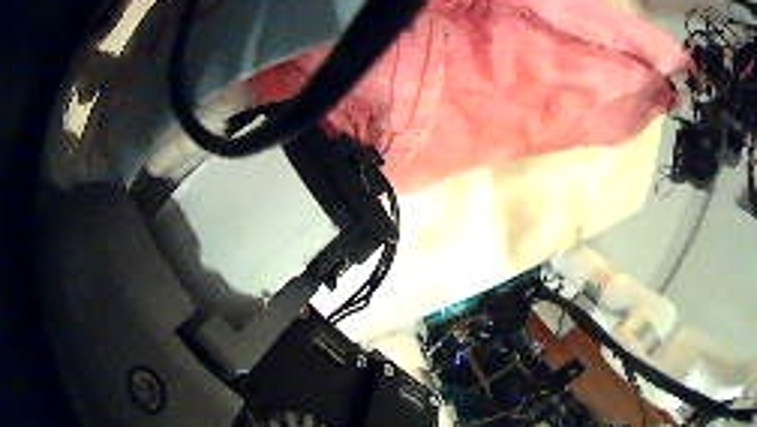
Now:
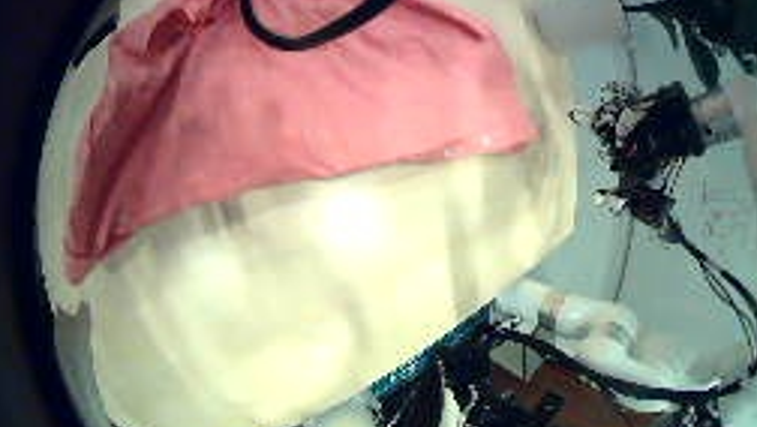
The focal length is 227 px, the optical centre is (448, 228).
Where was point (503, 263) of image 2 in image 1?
[566, 228]
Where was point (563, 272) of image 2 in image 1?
[620, 250]
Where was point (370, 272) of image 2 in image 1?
[446, 221]
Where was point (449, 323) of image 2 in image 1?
[504, 274]
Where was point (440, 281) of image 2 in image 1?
[505, 236]
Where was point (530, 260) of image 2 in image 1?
[592, 229]
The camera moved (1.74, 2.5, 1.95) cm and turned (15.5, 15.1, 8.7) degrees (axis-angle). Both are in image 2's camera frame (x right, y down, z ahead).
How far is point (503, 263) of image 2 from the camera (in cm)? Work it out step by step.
Same point in image 1: (566, 228)
Lens distortion: too large to triangulate
Depth by eye ≈ 45.4 cm
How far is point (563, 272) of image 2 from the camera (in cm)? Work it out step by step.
Same point in image 1: (620, 250)
Lens distortion: too large to triangulate
Depth by eye ≈ 129.0 cm
